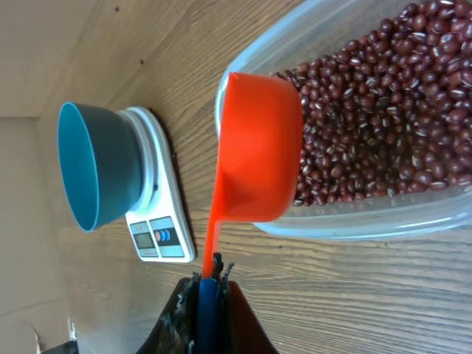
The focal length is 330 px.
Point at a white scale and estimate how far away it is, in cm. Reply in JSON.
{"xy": [157, 222], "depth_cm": 43.7}
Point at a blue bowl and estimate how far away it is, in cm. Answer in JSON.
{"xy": [99, 150], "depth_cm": 35.2}
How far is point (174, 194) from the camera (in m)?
0.402
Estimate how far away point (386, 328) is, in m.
0.226
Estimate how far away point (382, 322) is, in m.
0.228
